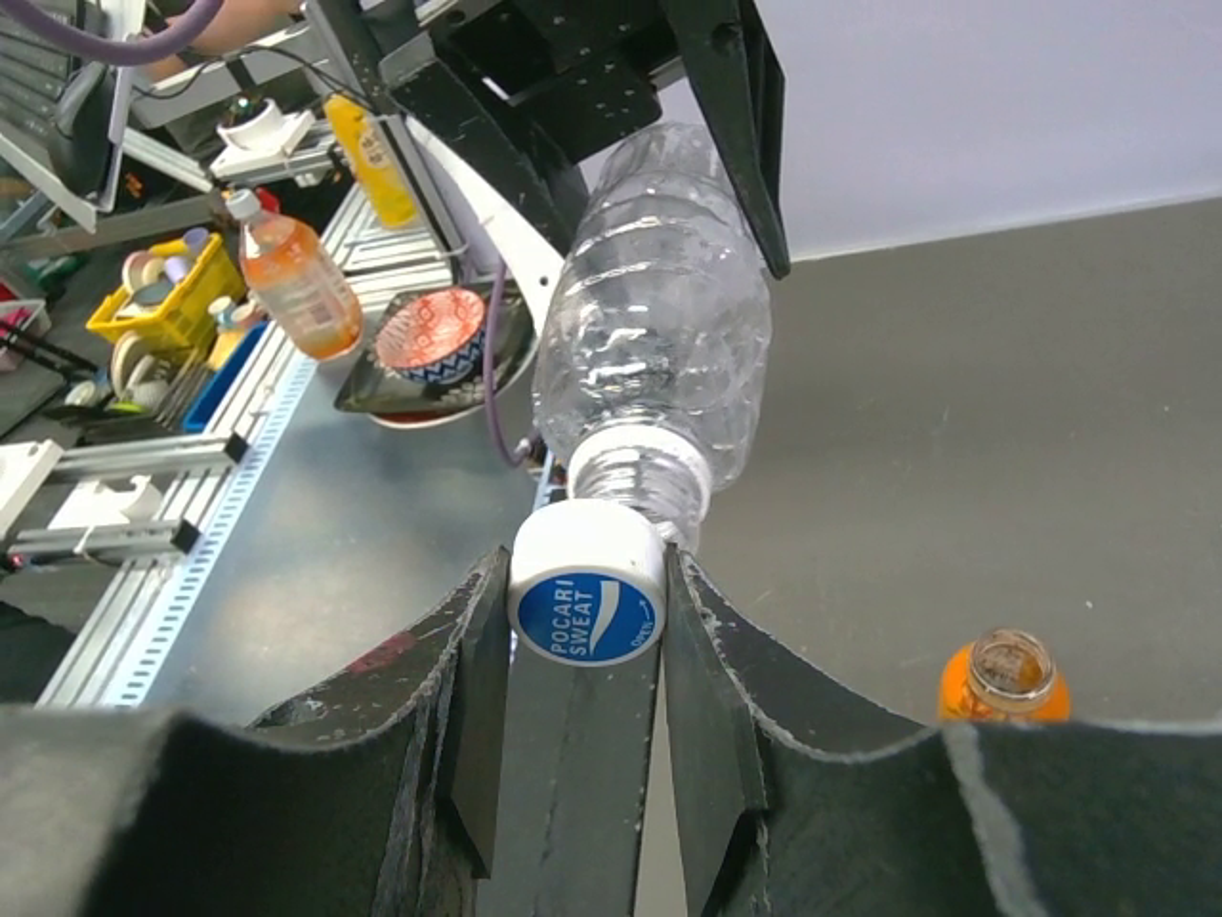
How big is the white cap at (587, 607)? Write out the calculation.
Actual span ≈ 3.1 cm
Endpoints: (587, 501), (587, 665)
Apparent span = 665 − 501 = 164 px
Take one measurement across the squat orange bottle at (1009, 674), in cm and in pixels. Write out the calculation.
Actual span ≈ 5.8 cm
Endpoints: (944, 673), (1061, 675)
Apparent span = √((1061 − 944)² + (675 − 673)²) = 117 px
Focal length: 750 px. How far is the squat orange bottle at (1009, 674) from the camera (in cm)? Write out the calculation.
Distance from the camera = focal length × actual span ÷ apparent span = 750 × 5.8 ÷ 117 = 37.2 cm
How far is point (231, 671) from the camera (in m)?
0.649
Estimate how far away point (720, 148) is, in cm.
23.4
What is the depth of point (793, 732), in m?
0.069
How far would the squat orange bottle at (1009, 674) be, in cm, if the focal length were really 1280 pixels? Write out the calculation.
Distance from the camera = focal length × actual span ÷ apparent span = 1280 × 5.8 ÷ 117 = 63.5 cm
